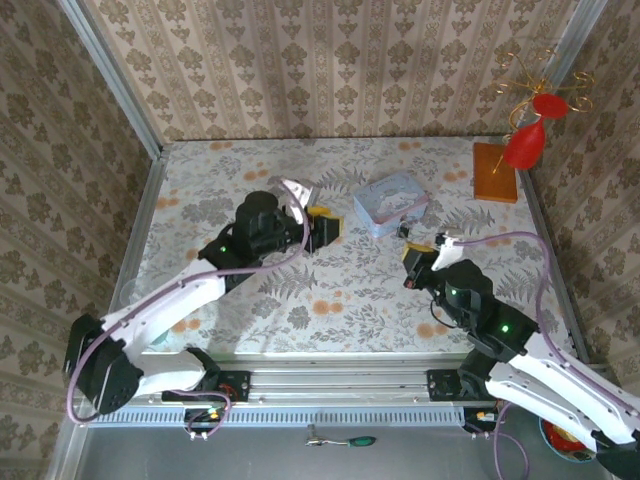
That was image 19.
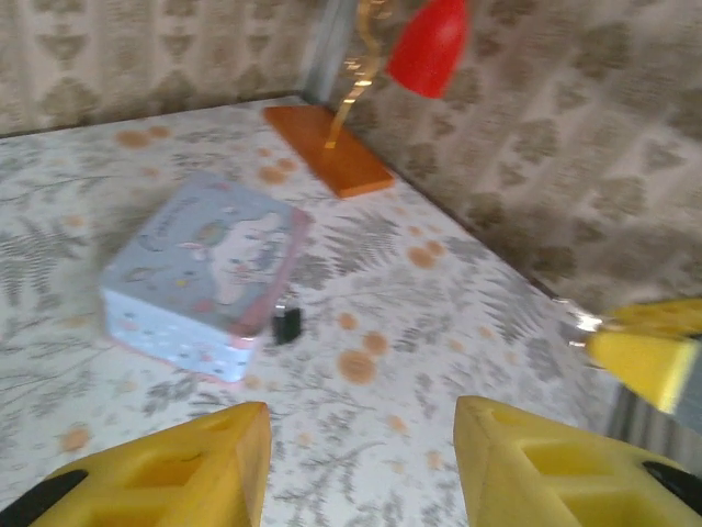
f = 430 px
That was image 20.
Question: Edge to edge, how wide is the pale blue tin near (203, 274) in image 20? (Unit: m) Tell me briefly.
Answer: Something like 0.127 m.

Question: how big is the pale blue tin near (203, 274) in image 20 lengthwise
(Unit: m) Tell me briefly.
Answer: 0.184 m, roughly.

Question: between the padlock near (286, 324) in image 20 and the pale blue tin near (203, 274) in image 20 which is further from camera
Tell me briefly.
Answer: The padlock is more distant.

